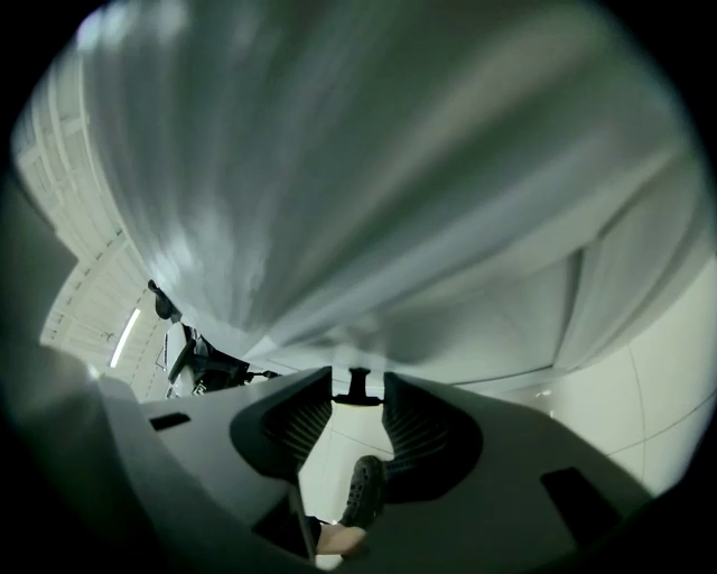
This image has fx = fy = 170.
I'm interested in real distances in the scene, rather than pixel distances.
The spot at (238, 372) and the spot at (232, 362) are 67 millimetres apart.
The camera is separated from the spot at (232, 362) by 698 millimetres.
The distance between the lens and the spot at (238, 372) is 715 millimetres.
